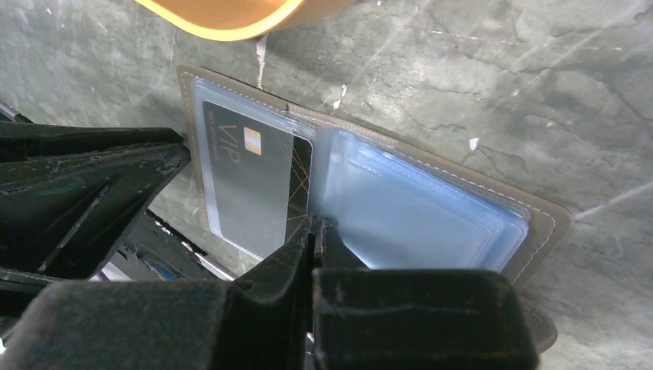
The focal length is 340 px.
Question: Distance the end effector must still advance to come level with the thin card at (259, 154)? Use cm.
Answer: 2.6

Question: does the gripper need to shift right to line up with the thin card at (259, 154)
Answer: No.

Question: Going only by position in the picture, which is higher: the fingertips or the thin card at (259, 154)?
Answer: The thin card at (259, 154).

